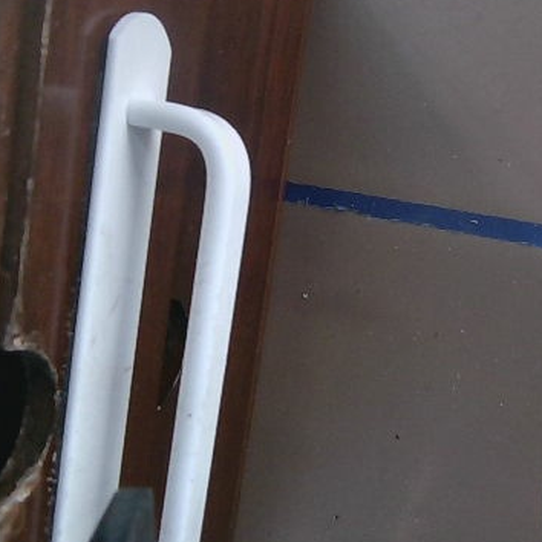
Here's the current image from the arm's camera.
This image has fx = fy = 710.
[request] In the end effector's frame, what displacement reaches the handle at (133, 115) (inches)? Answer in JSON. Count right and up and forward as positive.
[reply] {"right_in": -2.1, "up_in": 3.5, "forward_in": 1.4}
